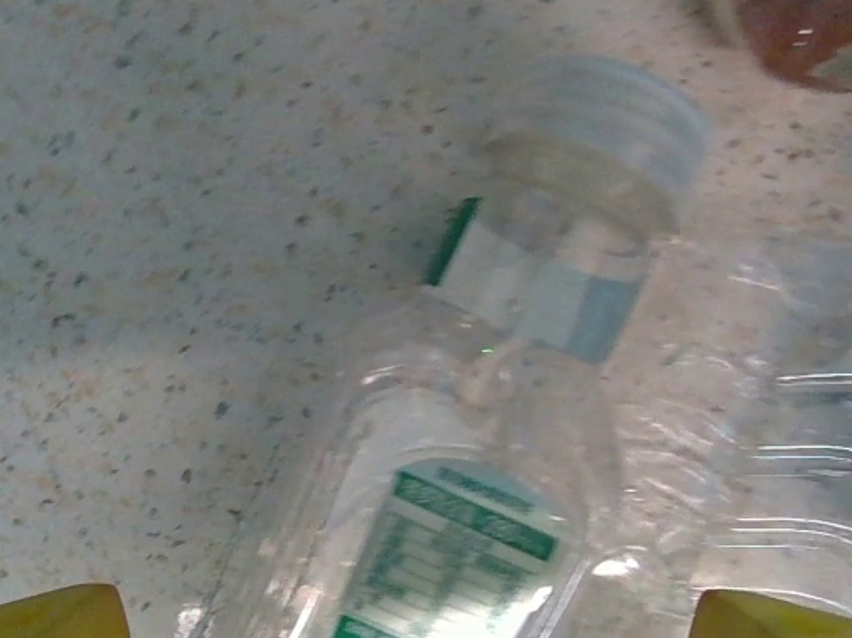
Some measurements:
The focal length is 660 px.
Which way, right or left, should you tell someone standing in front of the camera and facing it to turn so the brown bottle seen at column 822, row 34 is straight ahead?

left

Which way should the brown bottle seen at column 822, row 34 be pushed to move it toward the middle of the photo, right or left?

left

